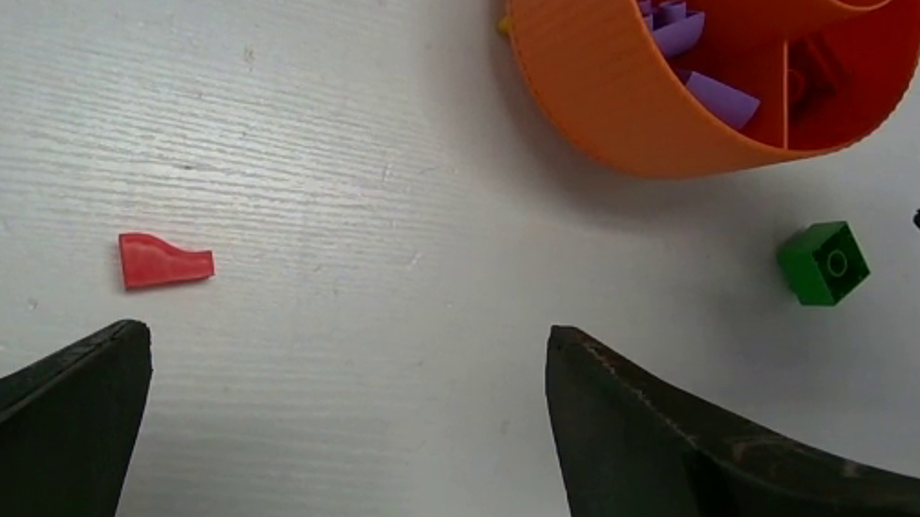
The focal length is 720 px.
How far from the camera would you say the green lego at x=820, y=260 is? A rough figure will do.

The depth is 14 in.

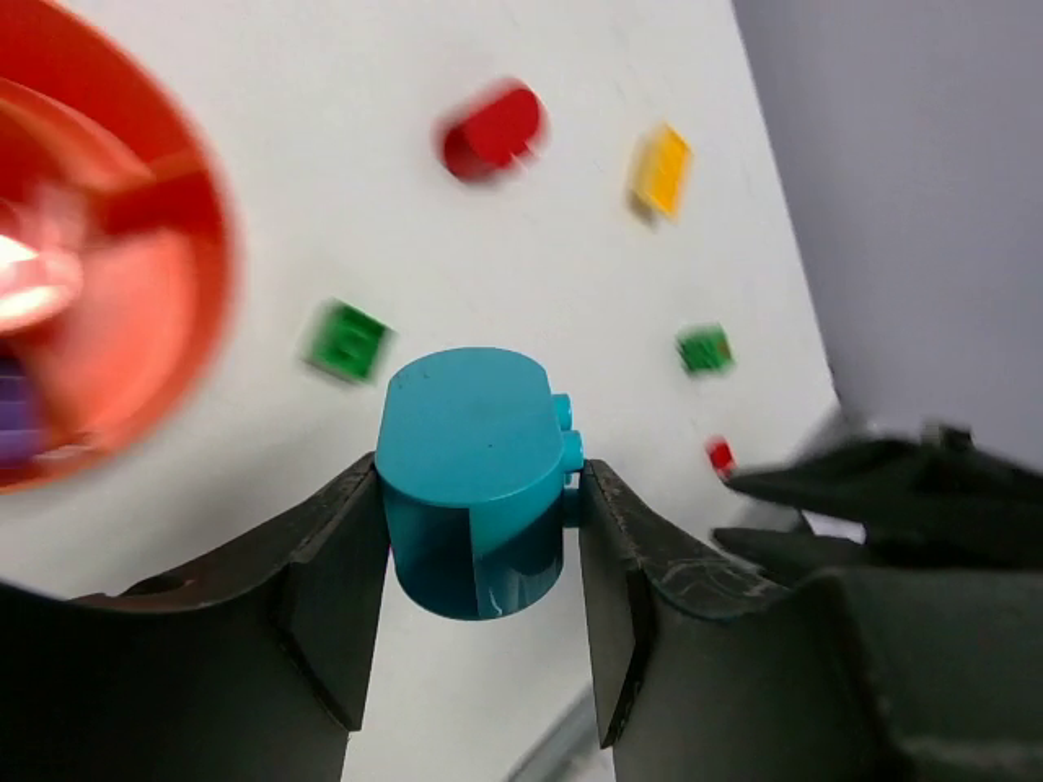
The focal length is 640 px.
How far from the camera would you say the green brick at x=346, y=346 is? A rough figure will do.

The depth is 13 in.

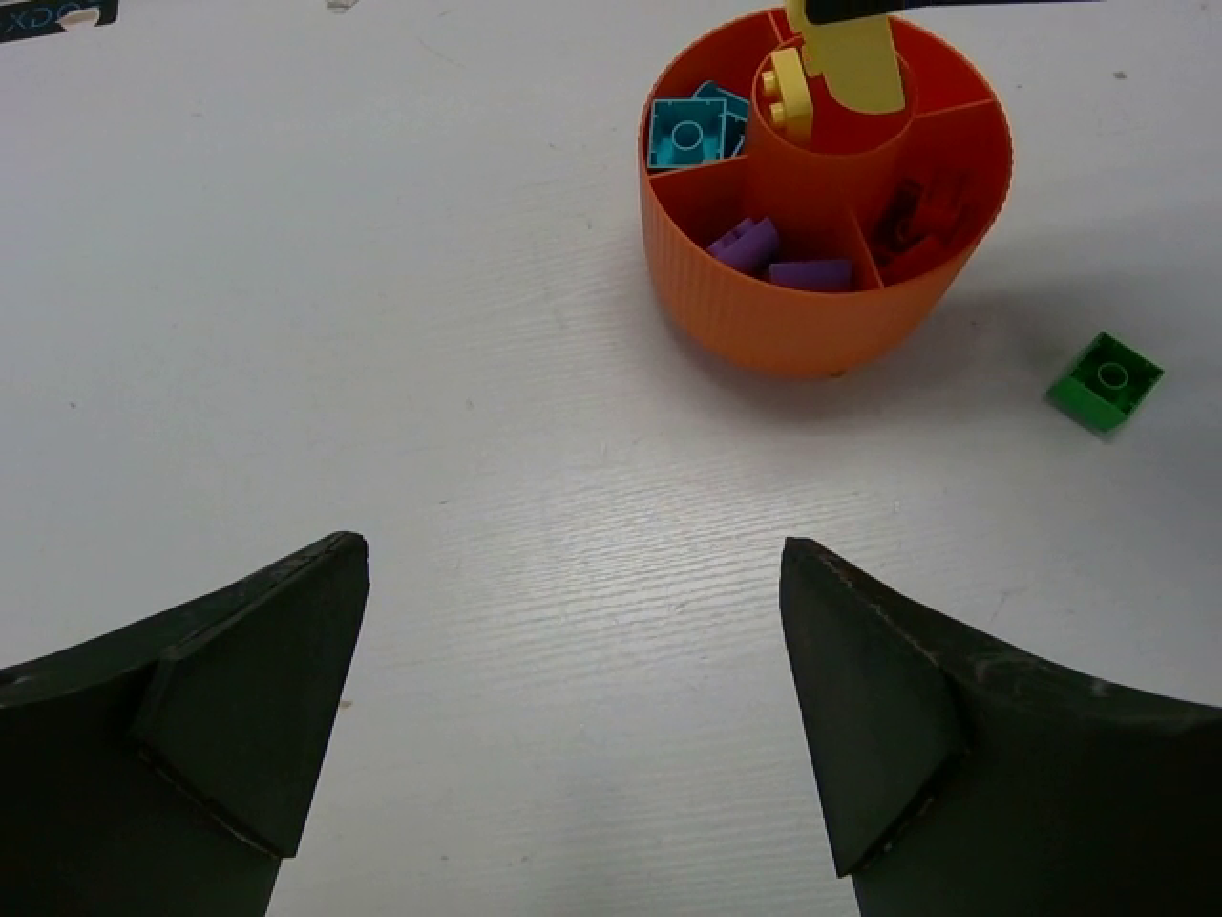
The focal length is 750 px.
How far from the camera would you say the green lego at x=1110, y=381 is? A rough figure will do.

The depth is 14 in.

